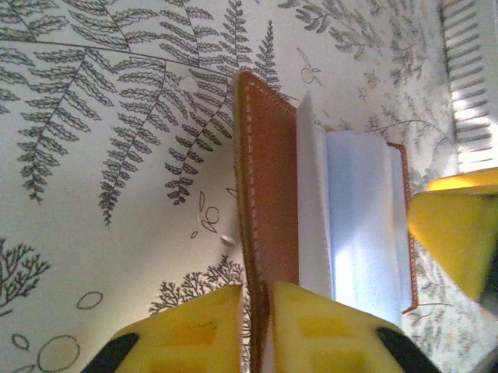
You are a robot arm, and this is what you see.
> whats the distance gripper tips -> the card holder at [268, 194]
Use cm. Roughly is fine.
3 cm from the fingertips.
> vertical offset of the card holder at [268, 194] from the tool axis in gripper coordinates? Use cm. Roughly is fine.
The gripper should go 3 cm up.
